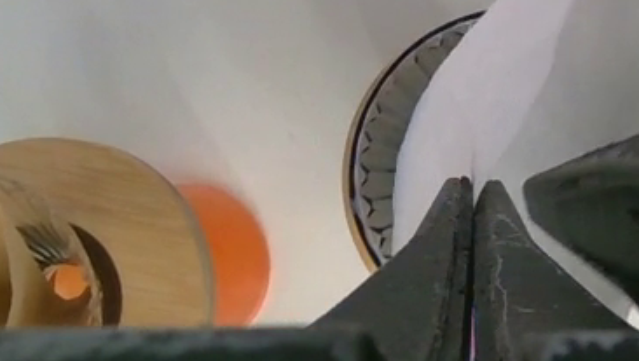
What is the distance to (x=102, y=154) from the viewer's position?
0.294 metres

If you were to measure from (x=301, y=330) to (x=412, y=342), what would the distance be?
0.041 metres

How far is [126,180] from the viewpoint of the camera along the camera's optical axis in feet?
0.959

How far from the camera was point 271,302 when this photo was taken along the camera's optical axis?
0.427 metres

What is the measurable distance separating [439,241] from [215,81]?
343 mm

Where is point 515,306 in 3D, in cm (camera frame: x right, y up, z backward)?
(2.2, -1.4, -8.3)

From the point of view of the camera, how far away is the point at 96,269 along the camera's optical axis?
0.291m

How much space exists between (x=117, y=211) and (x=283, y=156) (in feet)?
0.482

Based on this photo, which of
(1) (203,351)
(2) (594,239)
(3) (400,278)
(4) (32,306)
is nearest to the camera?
(1) (203,351)

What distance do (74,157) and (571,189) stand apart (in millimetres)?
211

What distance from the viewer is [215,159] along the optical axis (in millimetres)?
435

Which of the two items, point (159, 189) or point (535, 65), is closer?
point (535, 65)

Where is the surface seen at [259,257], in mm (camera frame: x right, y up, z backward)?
(-29, -39, -416)

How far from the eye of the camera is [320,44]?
0.425 meters

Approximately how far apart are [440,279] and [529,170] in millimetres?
64

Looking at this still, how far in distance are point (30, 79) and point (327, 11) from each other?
0.170 m

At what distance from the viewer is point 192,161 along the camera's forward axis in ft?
1.437

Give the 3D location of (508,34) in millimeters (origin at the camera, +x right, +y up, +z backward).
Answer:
(40, 31, -155)

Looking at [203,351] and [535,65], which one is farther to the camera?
[535,65]

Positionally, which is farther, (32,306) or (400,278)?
(32,306)

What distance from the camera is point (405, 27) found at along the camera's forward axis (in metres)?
0.415

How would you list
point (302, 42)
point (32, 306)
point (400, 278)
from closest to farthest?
point (400, 278) < point (32, 306) < point (302, 42)

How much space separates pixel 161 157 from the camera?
1.449 ft
